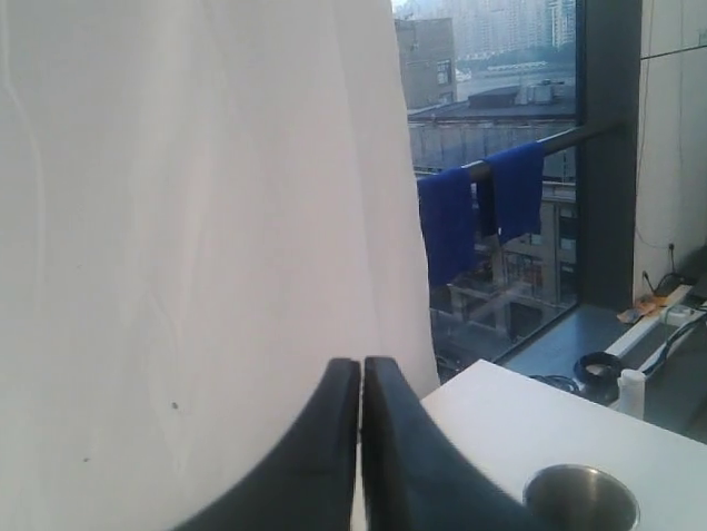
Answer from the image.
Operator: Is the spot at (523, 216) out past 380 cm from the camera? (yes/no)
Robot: no
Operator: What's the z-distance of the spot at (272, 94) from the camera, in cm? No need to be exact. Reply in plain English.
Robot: Seen from the camera, the spot at (272, 94) lies at a depth of 60 cm.
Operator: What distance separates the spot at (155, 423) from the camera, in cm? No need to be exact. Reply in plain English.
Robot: Along the camera's viewing axis, the spot at (155, 423) is 60 cm out.
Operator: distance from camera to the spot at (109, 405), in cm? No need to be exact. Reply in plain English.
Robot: The spot at (109, 405) has a depth from the camera of 57 cm.
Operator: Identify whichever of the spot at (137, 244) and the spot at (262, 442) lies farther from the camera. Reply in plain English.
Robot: Comparing the spot at (262, 442) and the spot at (137, 244), the more distant object is the spot at (262, 442).
